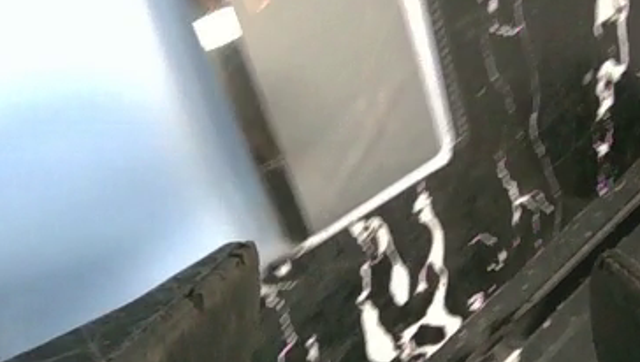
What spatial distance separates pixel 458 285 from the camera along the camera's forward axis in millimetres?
266

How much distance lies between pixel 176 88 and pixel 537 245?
17.2 cm

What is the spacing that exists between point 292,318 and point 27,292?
3.12 inches

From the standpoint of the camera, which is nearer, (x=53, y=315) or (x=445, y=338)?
(x=53, y=315)

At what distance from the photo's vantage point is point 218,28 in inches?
6.81

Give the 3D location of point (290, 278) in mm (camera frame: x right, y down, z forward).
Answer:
(-7, 27, 218)

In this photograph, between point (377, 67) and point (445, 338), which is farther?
point (445, 338)

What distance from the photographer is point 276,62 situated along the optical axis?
18.3 cm

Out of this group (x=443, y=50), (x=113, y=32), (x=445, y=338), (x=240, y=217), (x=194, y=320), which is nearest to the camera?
(x=194, y=320)

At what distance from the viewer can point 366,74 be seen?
197 millimetres

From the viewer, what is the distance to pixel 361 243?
0.763 feet

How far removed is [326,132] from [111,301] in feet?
0.210

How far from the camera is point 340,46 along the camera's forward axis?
0.191 metres

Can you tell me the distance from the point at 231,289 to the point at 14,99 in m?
0.058

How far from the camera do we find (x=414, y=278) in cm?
25.0

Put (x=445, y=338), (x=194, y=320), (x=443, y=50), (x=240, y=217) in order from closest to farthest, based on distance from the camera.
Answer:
(x=194, y=320)
(x=240, y=217)
(x=443, y=50)
(x=445, y=338)

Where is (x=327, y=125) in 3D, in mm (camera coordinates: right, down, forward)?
(3, -14, 195)

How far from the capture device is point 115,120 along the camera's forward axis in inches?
6.54

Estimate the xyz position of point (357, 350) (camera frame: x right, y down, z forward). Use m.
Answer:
(0.013, 0.053, 0.241)

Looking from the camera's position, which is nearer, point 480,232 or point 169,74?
point 169,74

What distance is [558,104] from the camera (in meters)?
0.280

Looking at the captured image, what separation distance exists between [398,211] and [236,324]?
4.31 inches

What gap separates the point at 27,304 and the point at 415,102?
0.351 ft
